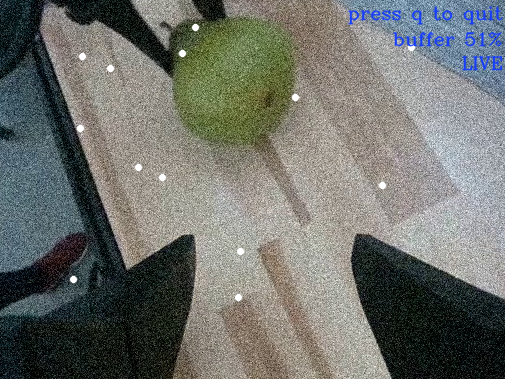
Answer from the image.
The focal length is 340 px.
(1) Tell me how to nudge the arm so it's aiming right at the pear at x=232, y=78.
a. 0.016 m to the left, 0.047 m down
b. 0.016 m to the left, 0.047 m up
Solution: b. 0.016 m to the left, 0.047 m up
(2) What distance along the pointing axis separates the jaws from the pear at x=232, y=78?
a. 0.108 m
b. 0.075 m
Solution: a. 0.108 m
